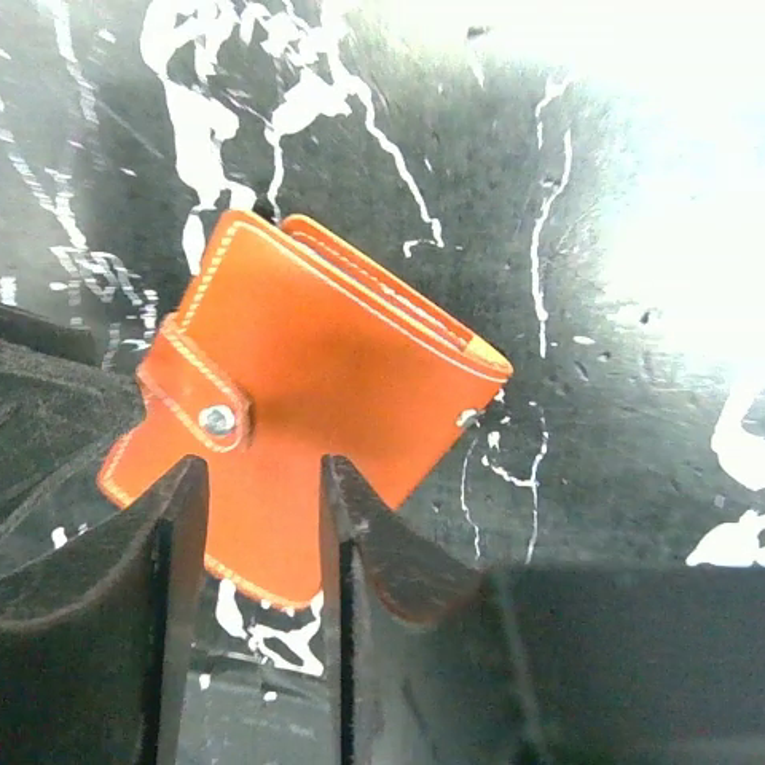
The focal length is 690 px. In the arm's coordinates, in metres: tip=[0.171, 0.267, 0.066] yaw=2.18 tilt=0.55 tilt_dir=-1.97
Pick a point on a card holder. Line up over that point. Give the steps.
Card holder: at (306, 365)
Going straight down, the gripper lands at: (308, 400)
Offset right in the picture: about 0.000 m
Offset up in the picture: about 0.010 m
Picture right, in the arm's axes = (cos(yaw), sin(yaw)) = (cos(2.18), sin(2.18)) = (-0.572, 0.820)
Picture up, in the arm's axes = (-sin(yaw), cos(yaw)) = (-0.820, -0.572)
Move = offset right * picture right + offset up * picture up = 0.000 * (-0.572, 0.820) + 0.010 * (-0.820, -0.572) = (-0.008, -0.006) m
New position = tip + move = (0.171, 0.267) + (-0.008, -0.006) = (0.163, 0.261) m
Length of the move = sqrt((-0.008)^2 + (-0.006)^2) = 0.010 m
Lined up before moving (within 0.02 m)? 0.010 < 0.02, so yes
